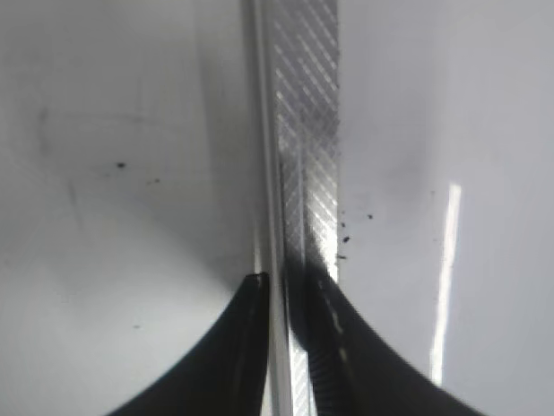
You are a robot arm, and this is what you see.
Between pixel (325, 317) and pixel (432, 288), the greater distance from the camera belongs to pixel (432, 288).
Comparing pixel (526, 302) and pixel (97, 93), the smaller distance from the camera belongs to pixel (97, 93).
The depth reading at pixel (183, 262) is 11.3 cm.
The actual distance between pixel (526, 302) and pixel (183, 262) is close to 10.6 cm.
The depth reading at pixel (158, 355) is 12.1 cm.
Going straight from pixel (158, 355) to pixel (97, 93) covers 7.0 cm.
